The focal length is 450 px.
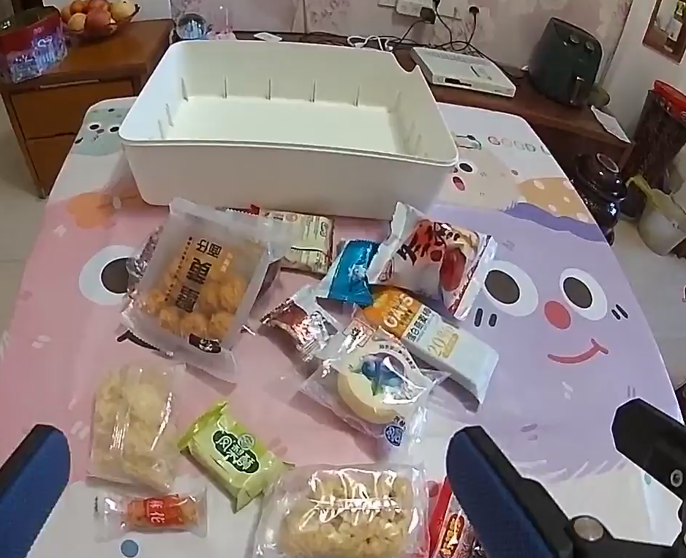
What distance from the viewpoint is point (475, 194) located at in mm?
507

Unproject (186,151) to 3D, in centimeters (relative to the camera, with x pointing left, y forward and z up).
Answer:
(13.1, 36.3, 11.2)

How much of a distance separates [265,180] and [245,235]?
0.101 m

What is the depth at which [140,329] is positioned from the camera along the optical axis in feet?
1.040

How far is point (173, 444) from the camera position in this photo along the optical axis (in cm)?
25.9

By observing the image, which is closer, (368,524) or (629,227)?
(368,524)

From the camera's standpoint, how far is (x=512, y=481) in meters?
0.086

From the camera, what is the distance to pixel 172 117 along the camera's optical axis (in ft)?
1.678

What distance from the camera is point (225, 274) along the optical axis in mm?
305

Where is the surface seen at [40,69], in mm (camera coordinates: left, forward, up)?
(789, 930, 599)

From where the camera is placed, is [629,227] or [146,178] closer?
[146,178]

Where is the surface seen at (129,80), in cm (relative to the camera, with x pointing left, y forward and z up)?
(54.5, 102.4, 54.6)

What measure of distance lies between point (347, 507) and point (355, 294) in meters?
0.170

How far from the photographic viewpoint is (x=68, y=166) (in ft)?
1.460

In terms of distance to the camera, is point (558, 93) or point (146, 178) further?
point (558, 93)

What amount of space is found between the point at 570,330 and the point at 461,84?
1.166 metres

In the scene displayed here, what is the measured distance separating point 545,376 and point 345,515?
223mm

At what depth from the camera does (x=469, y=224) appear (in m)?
0.470

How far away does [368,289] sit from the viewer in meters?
0.374

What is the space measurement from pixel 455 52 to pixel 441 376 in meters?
1.506

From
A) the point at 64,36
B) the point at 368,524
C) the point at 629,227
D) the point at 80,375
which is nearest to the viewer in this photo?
the point at 368,524

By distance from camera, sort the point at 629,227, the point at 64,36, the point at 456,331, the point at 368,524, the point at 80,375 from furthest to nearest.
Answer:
the point at 629,227 > the point at 64,36 > the point at 456,331 > the point at 80,375 > the point at 368,524

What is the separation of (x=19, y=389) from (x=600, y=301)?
0.563 meters
